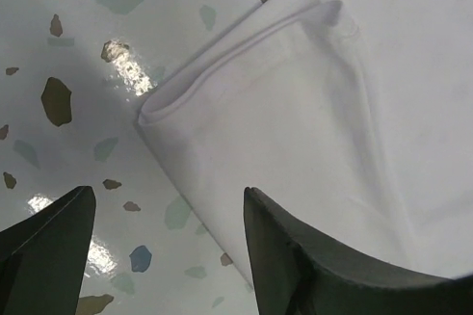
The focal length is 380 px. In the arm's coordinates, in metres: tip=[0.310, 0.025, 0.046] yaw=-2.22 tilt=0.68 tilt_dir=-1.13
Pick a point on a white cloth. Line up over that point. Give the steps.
White cloth: at (365, 135)
Spot straight below the gripper: (142, 165)
Error right in the image: about 0.142 m
Error up in the image: about 0.003 m
Image right, in the arm's axes = (cos(yaw), sin(yaw)) = (cos(-2.22), sin(-2.22)) = (-0.605, -0.797)
Image up, in the arm's axes = (-sin(yaw), cos(yaw)) = (0.797, -0.605)
Move = error right * image right + error up * image up = 0.142 * (-0.605, -0.797) + 0.003 * (0.797, -0.605) = (-0.084, -0.115) m
Goal = tip + move = (0.310, 0.025) + (-0.084, -0.115) = (0.226, -0.090) m
Length of the move = sqrt((-0.084)^2 + (-0.115)^2) = 0.142 m
Lined up already (within 0.02 m)? 0.142 >= 0.02, so no
